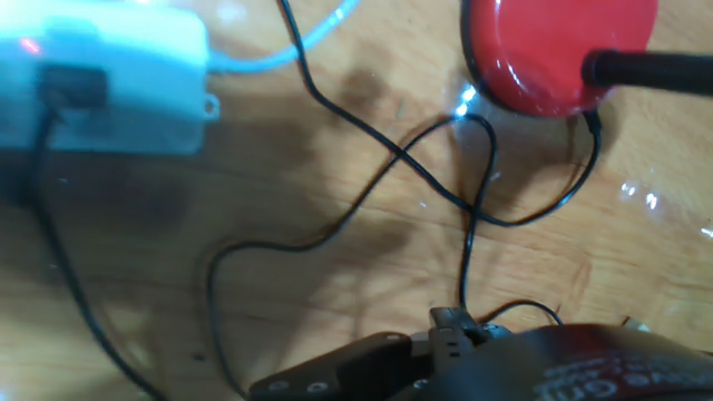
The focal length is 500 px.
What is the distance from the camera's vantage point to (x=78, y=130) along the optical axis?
0.23m

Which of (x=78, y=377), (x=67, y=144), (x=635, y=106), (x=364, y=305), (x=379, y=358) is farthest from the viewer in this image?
(x=635, y=106)

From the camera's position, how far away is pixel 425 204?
0.35 m

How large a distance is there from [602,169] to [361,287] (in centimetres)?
21.4

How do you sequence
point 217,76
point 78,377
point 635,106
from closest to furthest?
point 217,76 < point 78,377 < point 635,106

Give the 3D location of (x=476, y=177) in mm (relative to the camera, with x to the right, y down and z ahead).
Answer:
(81, -18, 361)

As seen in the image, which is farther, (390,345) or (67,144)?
(67,144)

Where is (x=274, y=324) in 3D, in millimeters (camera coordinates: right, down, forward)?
(-60, 82, 339)

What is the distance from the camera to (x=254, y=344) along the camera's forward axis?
33.8cm

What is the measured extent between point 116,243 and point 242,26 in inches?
5.56

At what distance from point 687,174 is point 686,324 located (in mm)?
167

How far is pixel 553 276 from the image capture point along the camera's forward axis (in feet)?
1.37

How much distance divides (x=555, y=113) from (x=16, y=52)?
30.6cm

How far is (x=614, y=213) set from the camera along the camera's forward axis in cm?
42.0

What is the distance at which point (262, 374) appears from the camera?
347 millimetres

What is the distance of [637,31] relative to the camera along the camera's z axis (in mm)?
342

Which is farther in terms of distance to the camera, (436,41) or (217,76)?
(436,41)

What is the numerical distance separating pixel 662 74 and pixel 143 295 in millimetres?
323

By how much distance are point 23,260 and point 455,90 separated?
27.3cm

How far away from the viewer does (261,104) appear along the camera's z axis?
293 millimetres

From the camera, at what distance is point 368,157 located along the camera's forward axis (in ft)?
1.07

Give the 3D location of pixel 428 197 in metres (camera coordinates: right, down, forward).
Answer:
(0.045, -0.003, 0.351)

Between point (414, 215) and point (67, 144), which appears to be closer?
point (67, 144)
